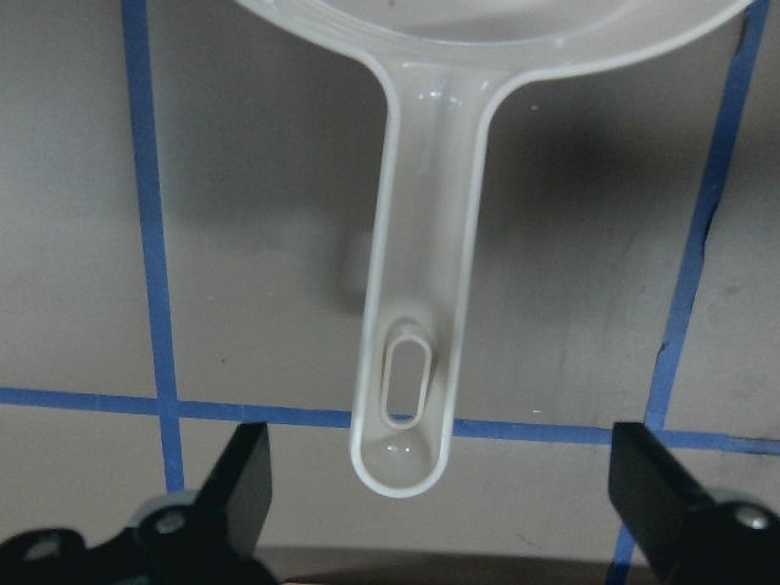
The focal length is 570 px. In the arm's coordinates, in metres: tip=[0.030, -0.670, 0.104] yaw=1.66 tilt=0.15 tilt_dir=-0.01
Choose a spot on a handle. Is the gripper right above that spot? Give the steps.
Handle: pixel (440, 106)
Where the gripper would land: (436, 350)
Offset right in the picture ≈ 0.003 m
Offset up in the picture ≈ 0.082 m
Picture right, in the arm's axes = (cos(yaw), sin(yaw)) = (cos(1.66), sin(1.66)) = (-0.089, 0.996)
Picture up, in the arm's axes = (-sin(yaw), cos(yaw)) = (-0.996, -0.089)
Move = offset right × picture right + offset up × picture up = 0.003 × (-0.089, 0.996) + 0.082 × (-0.996, -0.089) = (-0.082, -0.004) m
Goal = tip + move = (0.030, -0.670) + (-0.082, -0.004) = (-0.052, -0.674) m
Length of the move = √((-0.082)² + (-0.004)²) = 0.082 m
Lined up (within 0.02 m)? 0.082 ≥ 0.02, so no
